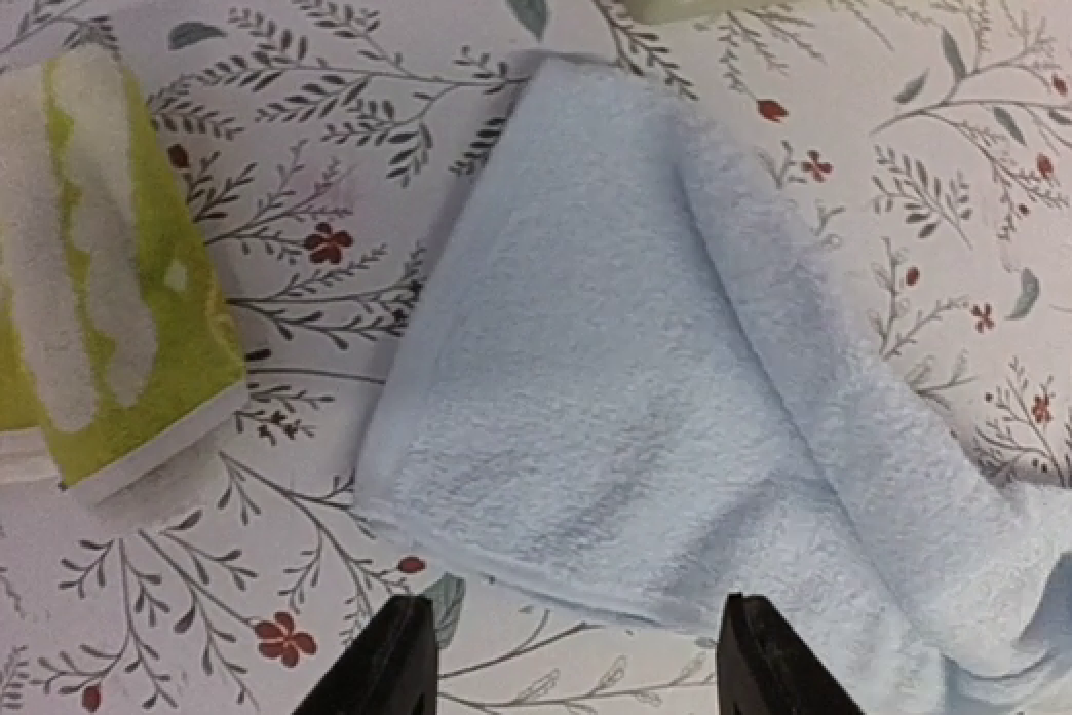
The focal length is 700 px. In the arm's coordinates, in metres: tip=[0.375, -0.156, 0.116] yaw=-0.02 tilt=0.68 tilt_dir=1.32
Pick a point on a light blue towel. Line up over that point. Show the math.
Light blue towel: pixel (639, 418)
Where the gripper would land: (513, 523)
Error right in the image ≈ 0.039 m
Error up in the image ≈ 0.032 m
Image right, in the arm's axes = (cos(yaw), sin(yaw)) = (cos(-0.02), sin(-0.02)) = (1.000, -0.020)
Image up, in the arm's axes = (-sin(yaw), cos(yaw)) = (0.020, 1.000)
Move = error right · image right + error up · image up = 0.039 · (1.000, -0.020) + 0.032 · (0.020, 1.000) = (0.040, 0.031) m
Goal = tip + move = (0.375, -0.156) + (0.040, 0.031) = (0.415, -0.125) m
Length of the move = √(0.040² + 0.031²) = 0.051 m
Already lined up (within 0.02 m)? 0.051 ≥ 0.02, so no
